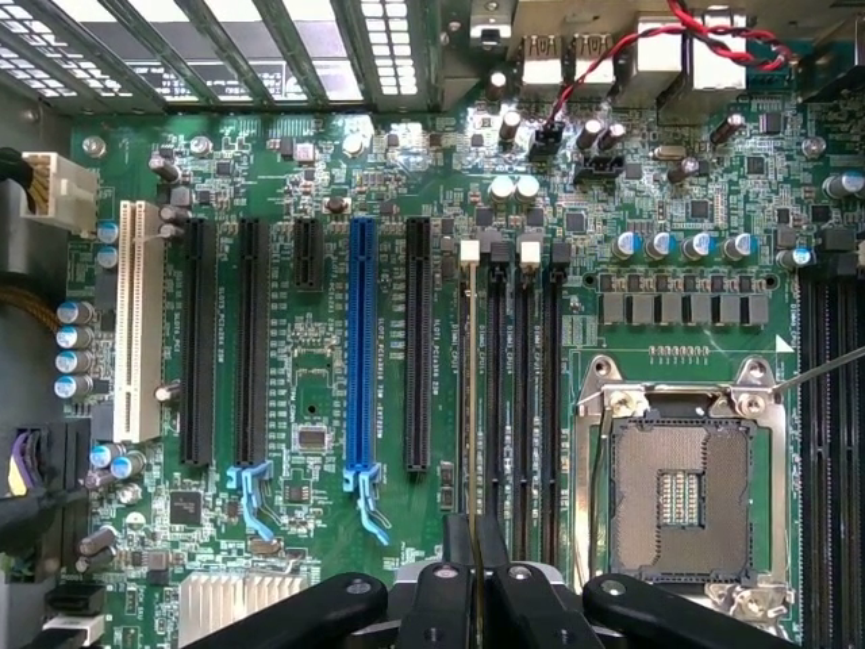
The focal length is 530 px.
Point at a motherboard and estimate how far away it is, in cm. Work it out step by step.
Pixel: (365, 327)
Edge pixels: (64, 376), (797, 367)
Size in pixels = sqrt((797 - 64)^2 + (376 - 367)^2) = 733 px
Physical size ≈ 27.1 cm
Distance from the camera = focal length * physical size / size in pixels = 530 * 27.1 / 733 = 19.6 cm
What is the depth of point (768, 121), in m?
0.20
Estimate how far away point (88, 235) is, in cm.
20.0
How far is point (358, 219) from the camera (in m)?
0.19
